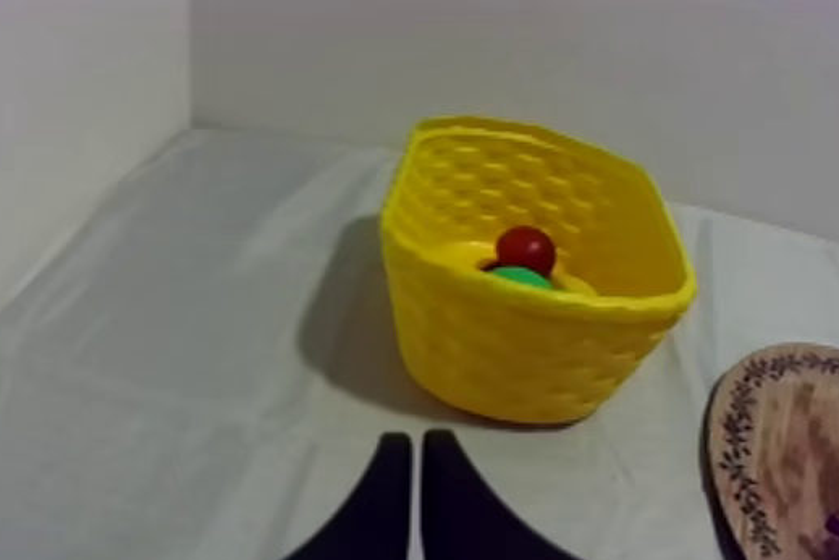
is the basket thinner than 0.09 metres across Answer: no
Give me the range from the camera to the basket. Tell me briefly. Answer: Somewhere near 0.308 metres.
